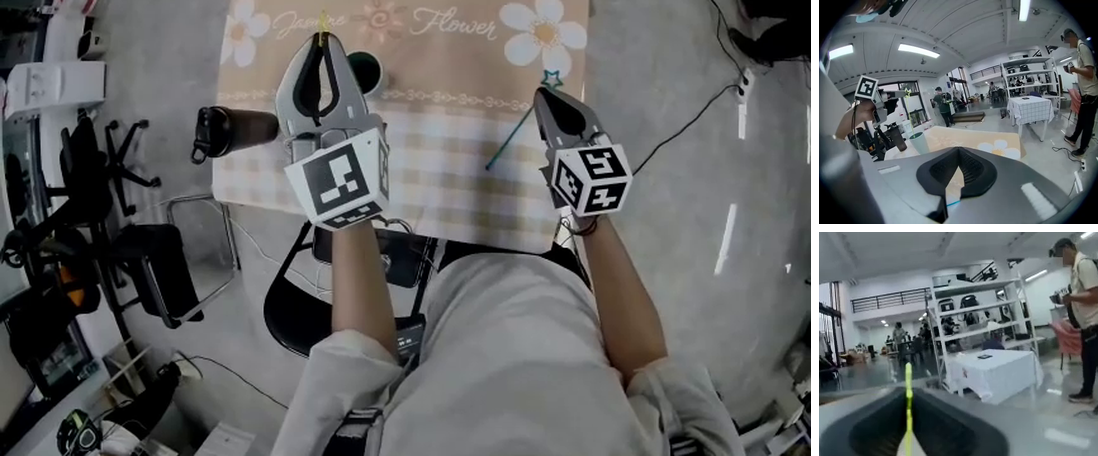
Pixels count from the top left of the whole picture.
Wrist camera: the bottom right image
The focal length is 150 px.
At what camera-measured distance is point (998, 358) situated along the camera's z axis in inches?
63.77

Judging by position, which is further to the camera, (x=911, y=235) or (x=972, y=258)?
(x=972, y=258)

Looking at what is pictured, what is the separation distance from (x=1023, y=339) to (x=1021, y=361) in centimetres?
198.8

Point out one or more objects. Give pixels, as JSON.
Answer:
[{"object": "thin yellow star stick", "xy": [908, 443]}]

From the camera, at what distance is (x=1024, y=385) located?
1.497 meters

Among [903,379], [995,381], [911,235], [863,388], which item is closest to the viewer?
[995,381]

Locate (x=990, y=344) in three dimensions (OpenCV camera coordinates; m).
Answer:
(0.535, 0.013, 2.663)

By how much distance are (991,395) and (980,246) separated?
339.1 cm

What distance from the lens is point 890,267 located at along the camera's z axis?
2586 millimetres

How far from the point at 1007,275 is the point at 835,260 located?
12.732ft

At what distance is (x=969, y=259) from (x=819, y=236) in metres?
3.060

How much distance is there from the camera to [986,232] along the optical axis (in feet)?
9.048

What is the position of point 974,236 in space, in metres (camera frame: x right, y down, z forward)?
(0.473, -2.184, 2.795)

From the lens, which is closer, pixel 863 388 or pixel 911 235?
pixel 911 235

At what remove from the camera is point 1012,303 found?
3.346 metres

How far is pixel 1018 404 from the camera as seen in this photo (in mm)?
2051

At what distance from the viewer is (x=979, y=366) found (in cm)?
145.9

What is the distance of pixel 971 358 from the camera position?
1.871 m
